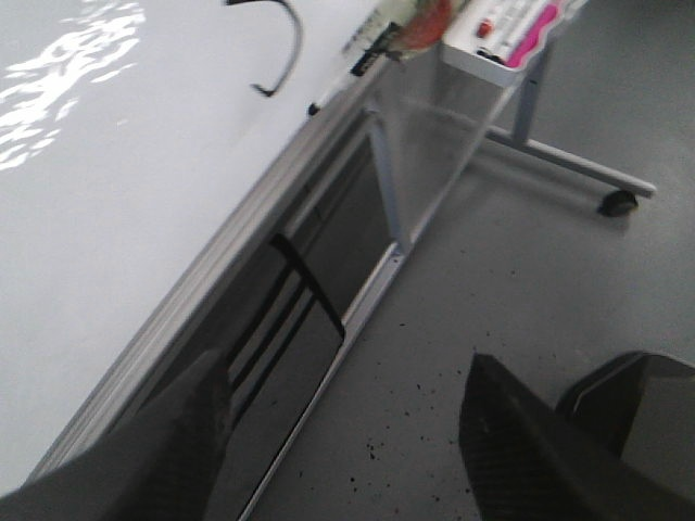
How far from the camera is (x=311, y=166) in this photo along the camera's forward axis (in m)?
0.335

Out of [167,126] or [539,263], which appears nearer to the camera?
[167,126]

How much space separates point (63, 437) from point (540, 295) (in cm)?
98.8

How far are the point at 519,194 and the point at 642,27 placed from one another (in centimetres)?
56.4

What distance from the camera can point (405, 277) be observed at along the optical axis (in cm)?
116.5

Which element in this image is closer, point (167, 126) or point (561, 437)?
point (561, 437)

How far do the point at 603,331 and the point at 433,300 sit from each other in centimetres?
32.8

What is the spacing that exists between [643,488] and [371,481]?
1021 millimetres

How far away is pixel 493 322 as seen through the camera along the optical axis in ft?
3.573

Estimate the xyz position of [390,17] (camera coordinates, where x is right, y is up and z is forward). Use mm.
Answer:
(17, 87, 212)

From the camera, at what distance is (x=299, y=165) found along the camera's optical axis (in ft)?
1.064

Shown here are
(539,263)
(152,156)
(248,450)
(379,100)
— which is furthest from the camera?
(539,263)

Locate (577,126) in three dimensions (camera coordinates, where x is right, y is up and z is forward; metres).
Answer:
(0.532, 0.261, 1.253)

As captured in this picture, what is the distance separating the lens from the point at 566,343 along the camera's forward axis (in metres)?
1.047

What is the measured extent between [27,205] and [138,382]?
10.3cm

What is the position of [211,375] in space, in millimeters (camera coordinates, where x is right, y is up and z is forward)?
(-25, -25, 97)

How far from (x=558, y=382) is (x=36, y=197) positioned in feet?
3.235

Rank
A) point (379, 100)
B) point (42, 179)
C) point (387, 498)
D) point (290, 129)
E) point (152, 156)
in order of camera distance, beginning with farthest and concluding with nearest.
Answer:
point (387, 498) > point (379, 100) > point (290, 129) > point (152, 156) > point (42, 179)

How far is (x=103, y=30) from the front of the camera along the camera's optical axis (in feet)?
0.840

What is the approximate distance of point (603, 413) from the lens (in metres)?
0.867

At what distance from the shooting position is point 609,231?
113.4 cm

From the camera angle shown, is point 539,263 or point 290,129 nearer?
point 290,129

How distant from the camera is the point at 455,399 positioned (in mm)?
1037
